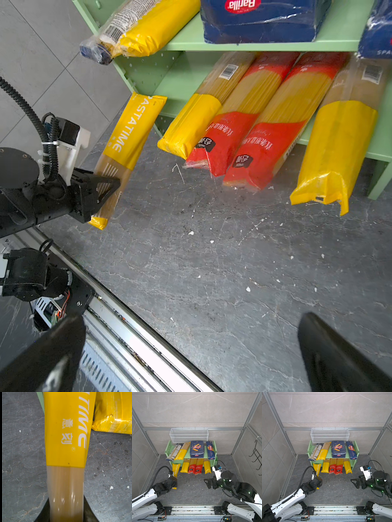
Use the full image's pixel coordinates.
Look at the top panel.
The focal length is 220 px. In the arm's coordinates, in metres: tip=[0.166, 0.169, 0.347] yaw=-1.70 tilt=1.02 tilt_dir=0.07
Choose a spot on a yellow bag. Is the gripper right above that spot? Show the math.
Yellow bag: at (130, 131)
Spot straight below the gripper: (257, 330)
Error right in the picture ≈ -0.185 m
Error up in the picture ≈ 0.311 m
Picture right, in the arm's axes = (cos(yaw), sin(yaw)) = (cos(-1.70), sin(-1.70)) = (-0.129, -0.992)
Picture up, in the arm's axes = (-sin(yaw), cos(yaw)) = (0.992, -0.129)
Move = error right × picture right + error up × picture up = -0.185 × (-0.129, -0.992) + 0.311 × (0.992, -0.129) = (0.332, 0.143) m
Goal = tip + move = (0.166, 0.169) + (0.332, 0.143) = (0.498, 0.312) m
Distance to move = √(0.332² + 0.143²) = 0.361 m
Lined up (within 0.02 m)? 0.361 ≥ 0.02, so no
